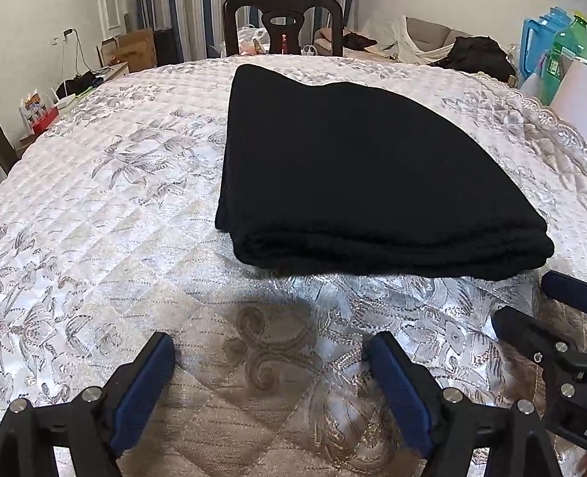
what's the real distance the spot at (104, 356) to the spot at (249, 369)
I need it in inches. That's roughly 2.7 in.
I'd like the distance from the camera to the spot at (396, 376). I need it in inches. Close to 3.3 in.
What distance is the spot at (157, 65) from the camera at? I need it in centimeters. Roughly 260.3 cm.
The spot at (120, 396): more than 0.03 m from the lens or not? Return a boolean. true
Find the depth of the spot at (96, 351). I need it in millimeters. It's roughly 106 mm from the lens.
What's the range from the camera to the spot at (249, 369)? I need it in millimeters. Roughly 109 mm.
